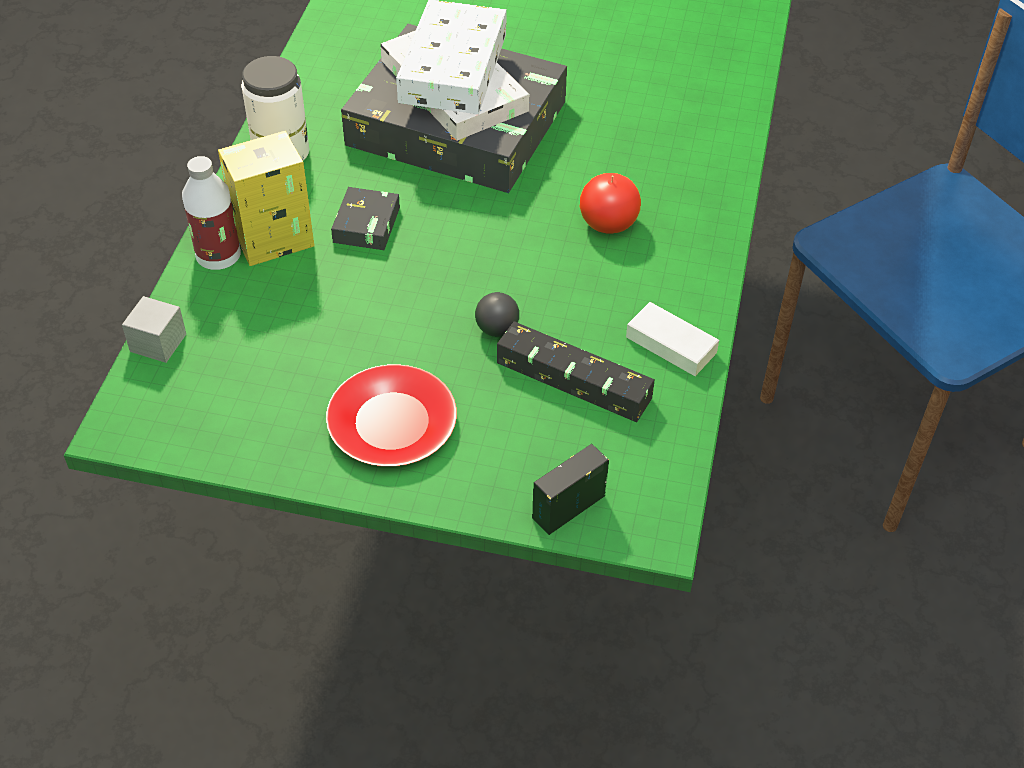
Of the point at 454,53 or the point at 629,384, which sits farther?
the point at 454,53

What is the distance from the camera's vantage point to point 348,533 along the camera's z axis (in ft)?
8.958

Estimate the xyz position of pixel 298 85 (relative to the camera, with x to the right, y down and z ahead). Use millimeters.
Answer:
(-291, -407, 1924)

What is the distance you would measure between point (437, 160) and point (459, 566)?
96.5 cm

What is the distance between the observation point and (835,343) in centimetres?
306.1

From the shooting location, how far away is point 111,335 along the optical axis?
3052mm

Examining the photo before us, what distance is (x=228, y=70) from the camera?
3644 millimetres

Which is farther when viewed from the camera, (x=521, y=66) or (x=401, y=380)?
(x=521, y=66)

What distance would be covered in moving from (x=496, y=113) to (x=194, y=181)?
0.433 metres

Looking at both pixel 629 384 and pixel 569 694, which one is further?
pixel 569 694

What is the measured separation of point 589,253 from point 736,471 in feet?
3.473

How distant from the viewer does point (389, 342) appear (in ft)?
5.885

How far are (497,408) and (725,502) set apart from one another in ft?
3.827

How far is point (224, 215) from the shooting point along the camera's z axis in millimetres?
1813

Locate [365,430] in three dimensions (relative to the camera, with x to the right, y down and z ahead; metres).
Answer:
(-0.176, 0.056, 1.697)

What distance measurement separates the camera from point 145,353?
1768 mm

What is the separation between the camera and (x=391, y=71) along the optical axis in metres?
2.040

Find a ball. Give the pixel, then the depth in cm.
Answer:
(496,313), 176.0 cm
